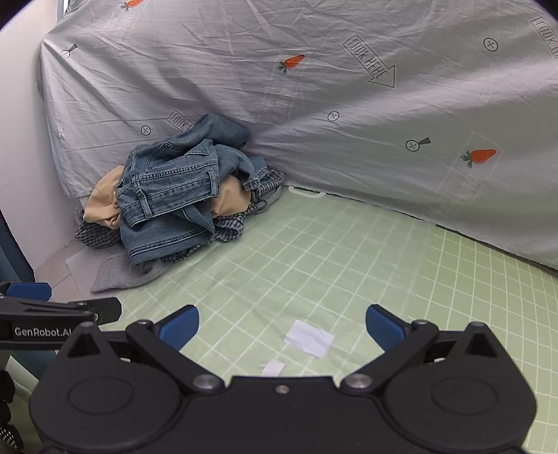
Q1. At what distance from the camera does the spot at pixel <481, 233> appear?
A1. 44 cm

Q2. Give me the direct distance from the spot at pixel <427, 176> to the spot at pixel <113, 124>.
A2. 72 cm

Q3. Which is the more distant of the spot at pixel <420, 93> and the spot at pixel <80, 210>?
A3. the spot at pixel <80, 210>

